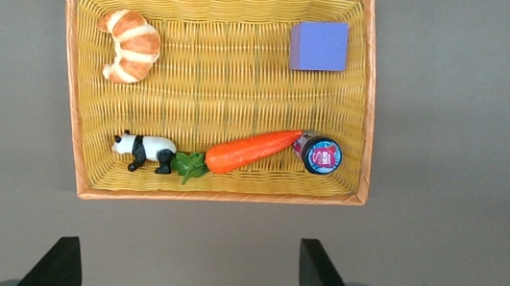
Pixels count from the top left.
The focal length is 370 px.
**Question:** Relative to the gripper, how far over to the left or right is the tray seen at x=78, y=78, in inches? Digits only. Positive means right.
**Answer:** -7

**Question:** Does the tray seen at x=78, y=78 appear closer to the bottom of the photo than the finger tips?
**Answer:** no

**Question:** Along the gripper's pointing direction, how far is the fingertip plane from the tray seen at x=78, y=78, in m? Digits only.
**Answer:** 0.33

